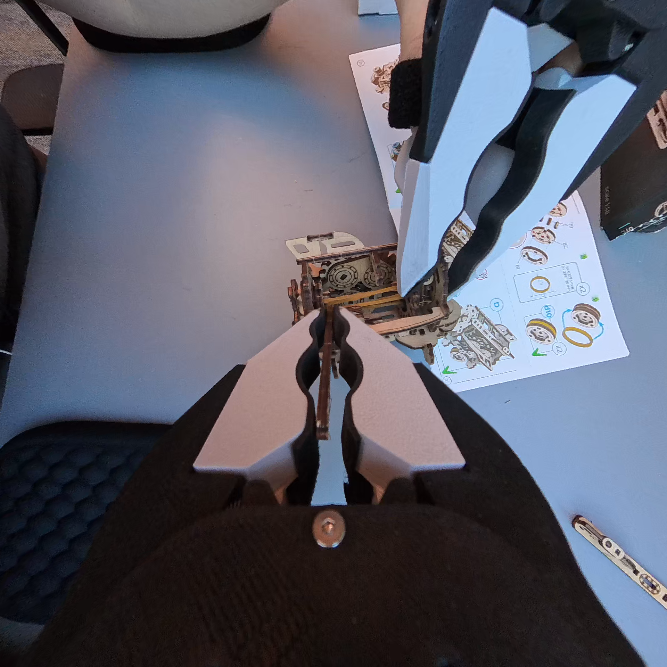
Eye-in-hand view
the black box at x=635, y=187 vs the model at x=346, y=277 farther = the black box
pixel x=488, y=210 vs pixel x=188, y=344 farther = pixel x=188, y=344
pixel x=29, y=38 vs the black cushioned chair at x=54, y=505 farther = pixel x=29, y=38
